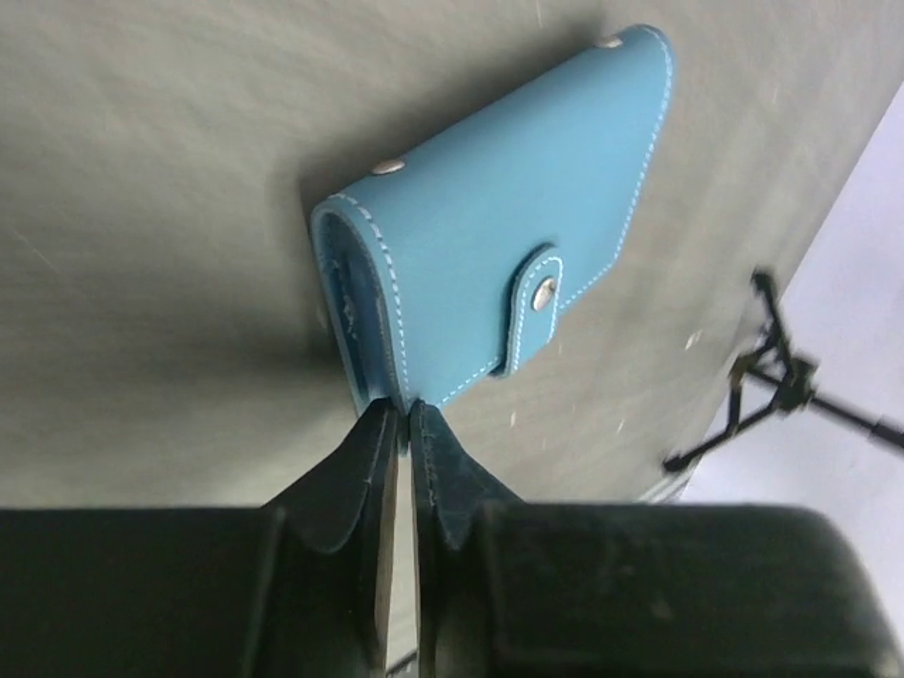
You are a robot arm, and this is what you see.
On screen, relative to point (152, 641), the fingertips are higher.
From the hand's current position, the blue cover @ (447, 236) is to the right.
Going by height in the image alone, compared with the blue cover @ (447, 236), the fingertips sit lower.
